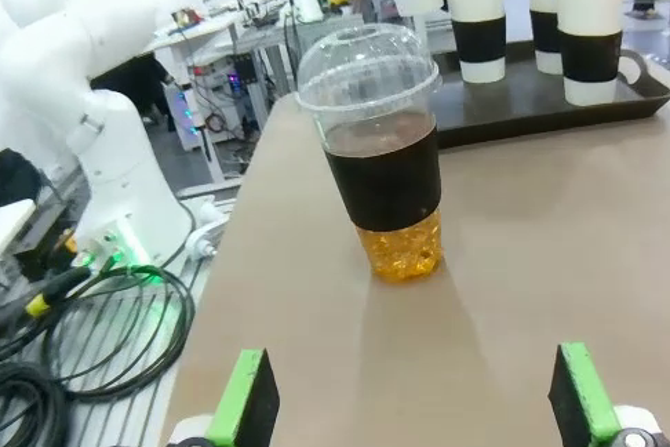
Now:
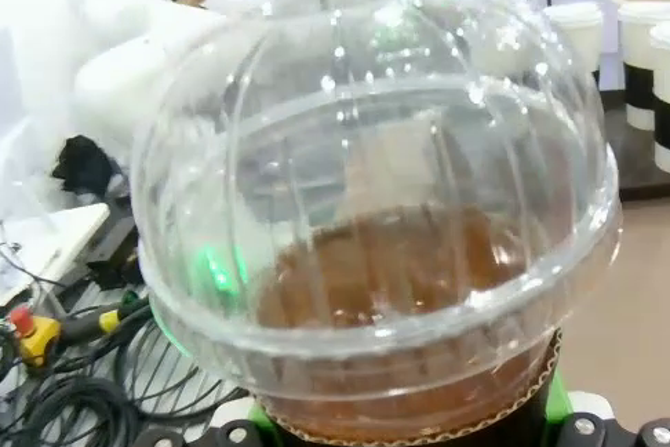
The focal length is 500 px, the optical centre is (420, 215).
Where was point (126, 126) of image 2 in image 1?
[44, 98]
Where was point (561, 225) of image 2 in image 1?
moved
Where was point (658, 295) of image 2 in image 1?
[574, 207]
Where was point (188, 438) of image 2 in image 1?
[115, 410]
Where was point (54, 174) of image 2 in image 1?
out of view
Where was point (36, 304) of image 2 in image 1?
out of view
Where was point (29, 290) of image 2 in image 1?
out of view
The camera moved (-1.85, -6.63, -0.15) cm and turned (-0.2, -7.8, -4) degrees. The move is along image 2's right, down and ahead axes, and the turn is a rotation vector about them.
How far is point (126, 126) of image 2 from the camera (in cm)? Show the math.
Same point in image 1: (44, 98)
Lens distortion: too large to triangulate
Depth by eye ≈ 54.9 cm
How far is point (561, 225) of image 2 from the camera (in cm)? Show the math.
Same point in image 1: it moved, so can't triangulate
Depth by eye ≈ 7.7 cm
